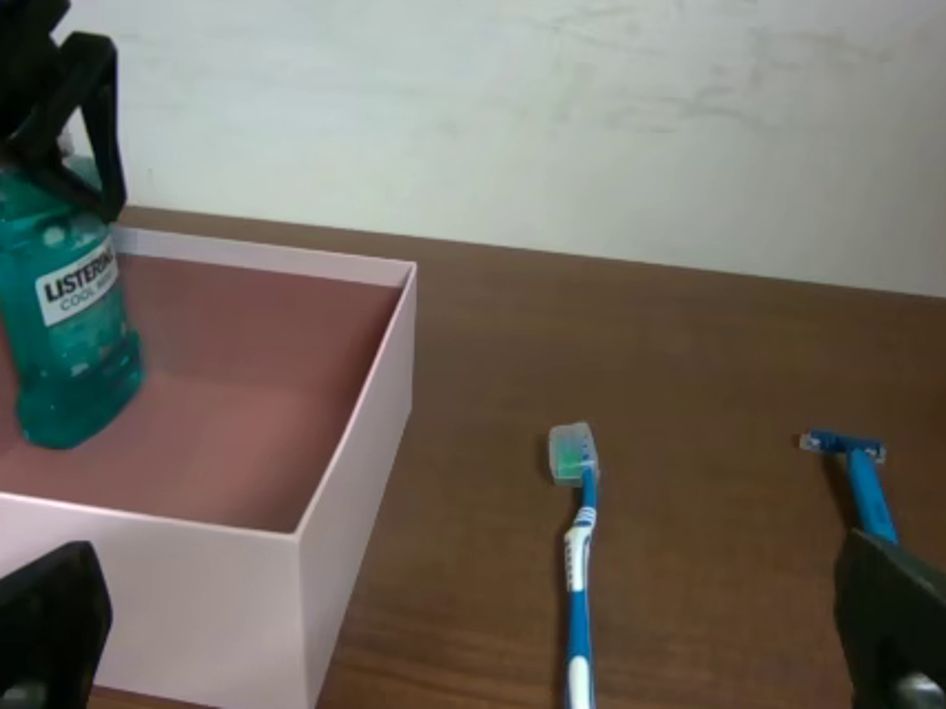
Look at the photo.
(1) Does nudging the teal mouthwash bottle at x=40, y=242 on its right side, as the camera sees it, move it farther or closer, relative to the toothbrush at x=572, y=439?
Solution: farther
(2) Which side of the frame should the arm head for if it wants to touch the teal mouthwash bottle at x=40, y=242: right or left?
Solution: left
